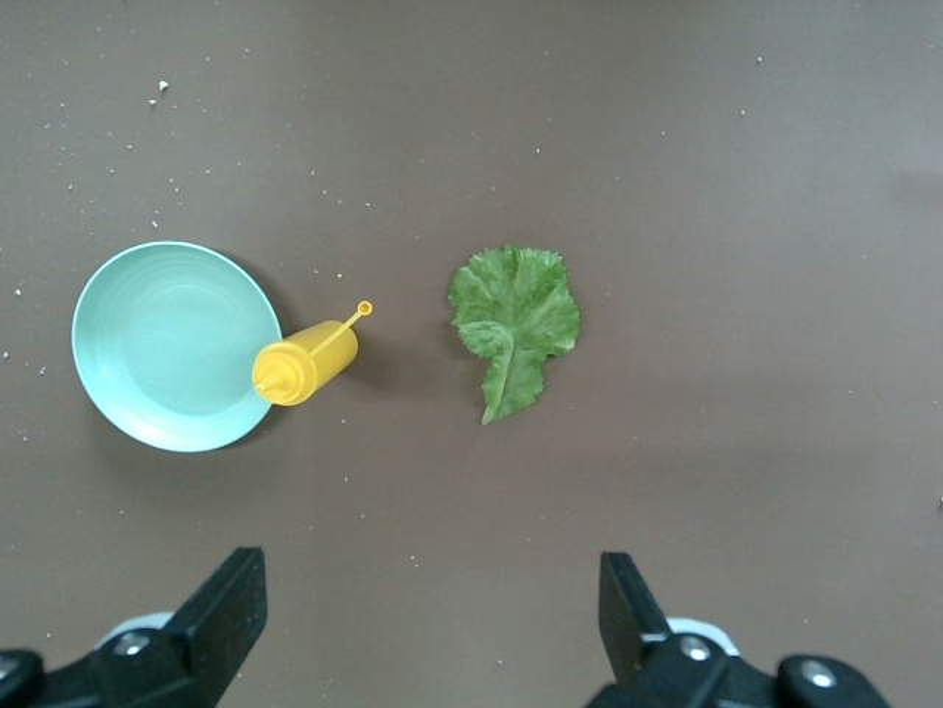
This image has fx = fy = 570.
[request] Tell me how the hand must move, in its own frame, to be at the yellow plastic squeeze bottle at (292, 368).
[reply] Left 0.114 m; up 0.025 m; forward 0.238 m.
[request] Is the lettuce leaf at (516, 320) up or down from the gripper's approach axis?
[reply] Up.
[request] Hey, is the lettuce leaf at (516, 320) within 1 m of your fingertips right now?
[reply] Yep.
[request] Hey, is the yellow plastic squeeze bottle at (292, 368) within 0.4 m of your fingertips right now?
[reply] Yep.
